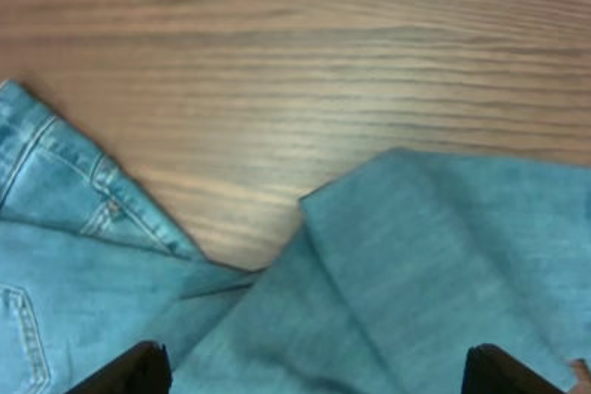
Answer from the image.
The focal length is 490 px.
Is the jeans near (23, 267) to the gripper's left or to its right? left
In gripper-forward terms, how far away is the jeans near (23, 267) from the tips? [cm] Digits only. 19.3
